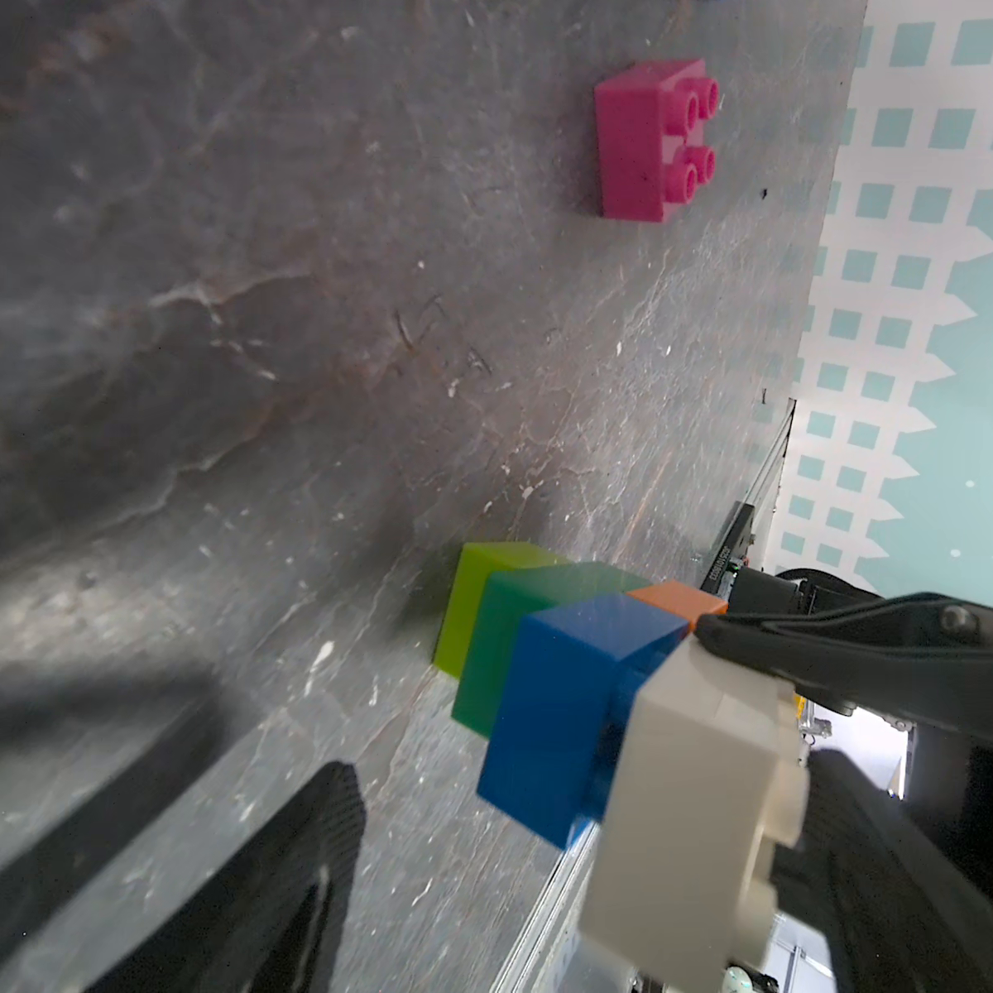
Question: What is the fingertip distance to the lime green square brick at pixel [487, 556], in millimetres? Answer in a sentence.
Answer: Distance from the claw tips to the lime green square brick at pixel [487, 556] is estimated at 60 mm.

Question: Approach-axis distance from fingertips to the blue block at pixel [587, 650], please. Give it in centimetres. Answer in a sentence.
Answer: Depth-wise, along the approach, the blue block at pixel [587, 650] lies in front of the fingers by 1.9 cm.

